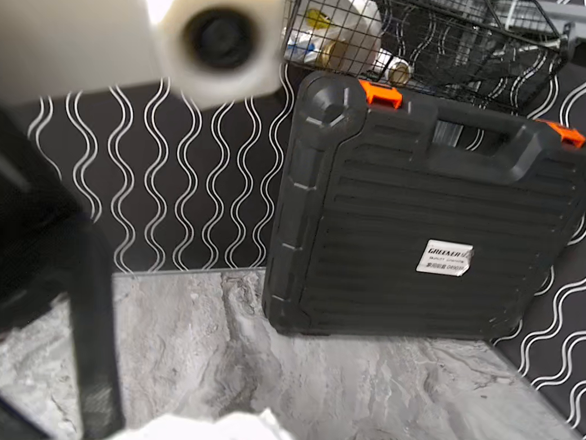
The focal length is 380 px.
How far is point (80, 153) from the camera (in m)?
0.458
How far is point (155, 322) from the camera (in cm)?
44.9
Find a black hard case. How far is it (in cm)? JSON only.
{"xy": [379, 192], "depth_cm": 38.4}
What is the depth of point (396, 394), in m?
0.444
